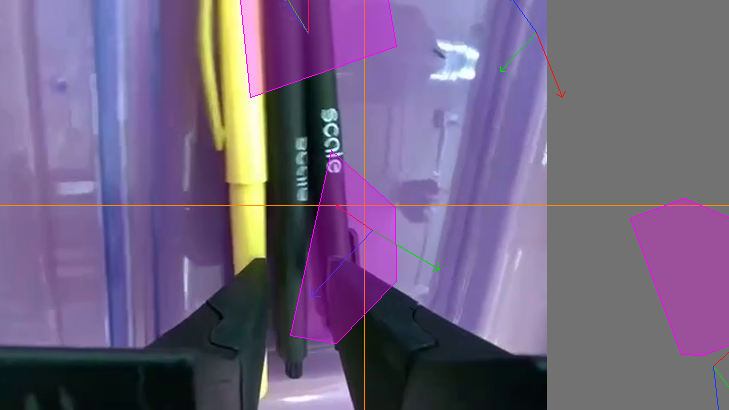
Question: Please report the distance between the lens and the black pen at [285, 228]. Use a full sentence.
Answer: The depth at the black pen at [285, 228] is 0.101 meters.

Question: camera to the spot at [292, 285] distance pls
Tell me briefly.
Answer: The spot at [292, 285] sits 0.105 meters from the camera.

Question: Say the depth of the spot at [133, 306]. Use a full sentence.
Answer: The distance from the camera to the spot at [133, 306] is 0.105 meters.

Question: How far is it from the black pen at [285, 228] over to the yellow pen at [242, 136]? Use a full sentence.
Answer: The real-world distance between the black pen at [285, 228] and the yellow pen at [242, 136] is approximately 0.028 meters.

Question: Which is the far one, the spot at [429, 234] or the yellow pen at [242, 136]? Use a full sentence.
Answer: Given the spot at [429, 234] and the yellow pen at [242, 136], the farther one from the lens is the spot at [429, 234].

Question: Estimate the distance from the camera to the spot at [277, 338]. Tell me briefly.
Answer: The spot at [277, 338] sits 0.112 meters from the camera.

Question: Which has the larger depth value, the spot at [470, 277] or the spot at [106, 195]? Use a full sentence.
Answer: Between the spot at [106, 195] and the spot at [470, 277], the one that lies farther from the camera is the spot at [470, 277].

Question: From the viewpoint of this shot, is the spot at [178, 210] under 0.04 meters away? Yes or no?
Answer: no

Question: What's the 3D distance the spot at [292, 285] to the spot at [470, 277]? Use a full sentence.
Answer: The estimated distance from the spot at [470, 277] to the spot at [292, 285] is 0.069 meters.

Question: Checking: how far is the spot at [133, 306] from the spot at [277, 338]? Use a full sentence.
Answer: The segment joining the spot at [133, 306] and the spot at [277, 338] has a length of 0.044 meters.

